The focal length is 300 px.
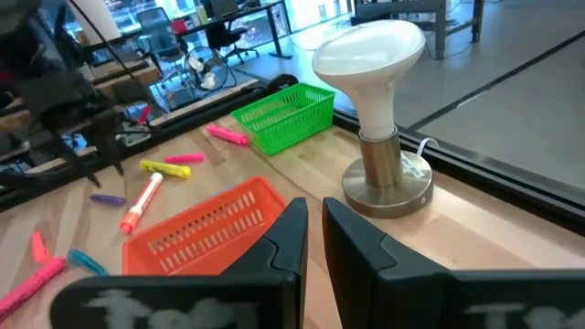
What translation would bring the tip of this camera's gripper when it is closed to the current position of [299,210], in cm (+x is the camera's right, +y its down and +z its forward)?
(-0.8, -0.3, -1.7)

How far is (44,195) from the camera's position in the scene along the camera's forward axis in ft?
1.812

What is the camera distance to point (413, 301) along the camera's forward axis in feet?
0.152

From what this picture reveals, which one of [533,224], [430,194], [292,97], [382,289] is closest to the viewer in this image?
[382,289]

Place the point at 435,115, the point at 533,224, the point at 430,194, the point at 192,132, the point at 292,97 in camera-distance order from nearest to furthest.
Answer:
the point at 533,224
the point at 430,194
the point at 292,97
the point at 192,132
the point at 435,115

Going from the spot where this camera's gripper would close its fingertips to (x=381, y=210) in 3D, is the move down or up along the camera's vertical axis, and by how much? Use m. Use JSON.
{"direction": "down", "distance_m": 0.031}

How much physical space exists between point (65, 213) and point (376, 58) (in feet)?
1.714

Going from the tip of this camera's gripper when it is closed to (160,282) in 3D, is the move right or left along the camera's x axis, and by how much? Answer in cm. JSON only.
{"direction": "left", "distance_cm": 2.6}

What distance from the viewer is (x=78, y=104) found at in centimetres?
35.0

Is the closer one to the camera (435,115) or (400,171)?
(400,171)

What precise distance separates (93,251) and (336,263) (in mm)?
404

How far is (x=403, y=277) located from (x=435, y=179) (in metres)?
0.316

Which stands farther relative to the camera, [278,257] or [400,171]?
[400,171]

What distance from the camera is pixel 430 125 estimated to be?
2019 millimetres

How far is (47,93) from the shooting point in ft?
1.027

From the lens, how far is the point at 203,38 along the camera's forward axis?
405.8cm

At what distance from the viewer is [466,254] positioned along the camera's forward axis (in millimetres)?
257

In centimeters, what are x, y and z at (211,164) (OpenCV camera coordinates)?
(-13.2, 0.5, 49.4)

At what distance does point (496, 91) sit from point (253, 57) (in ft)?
11.581

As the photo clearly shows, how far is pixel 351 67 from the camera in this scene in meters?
0.232

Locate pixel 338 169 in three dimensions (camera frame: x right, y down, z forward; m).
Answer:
(0.064, 0.010, 0.402)

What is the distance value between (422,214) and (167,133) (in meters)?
0.528

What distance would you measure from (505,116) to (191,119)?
6.667ft

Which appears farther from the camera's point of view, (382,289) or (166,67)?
(166,67)

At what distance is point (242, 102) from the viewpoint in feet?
2.257

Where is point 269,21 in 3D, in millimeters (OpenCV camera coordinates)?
(-336, -2163, 4557)

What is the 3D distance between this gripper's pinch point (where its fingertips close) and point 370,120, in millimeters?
192
